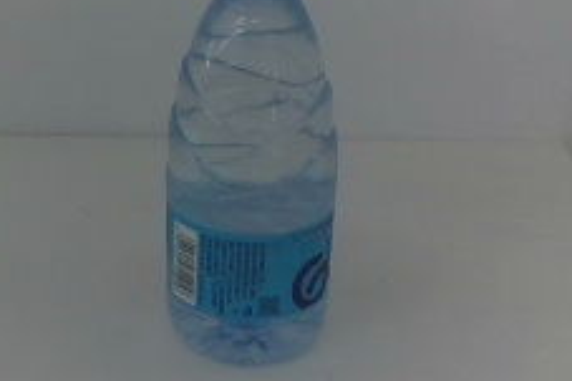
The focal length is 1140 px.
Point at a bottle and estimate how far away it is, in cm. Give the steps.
Location: (253, 157)
Endpoints: (170, 145), (336, 145)
Size in pixels = 336 - 170 = 166 px
Actual size ~ 6.2 cm
Depth = focal length * actual size / size in pixels = 1140 * 6.2 / 166 = 42.6 cm
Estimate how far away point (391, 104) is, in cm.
64.5
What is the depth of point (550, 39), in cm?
62.5
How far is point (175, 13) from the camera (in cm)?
62.2
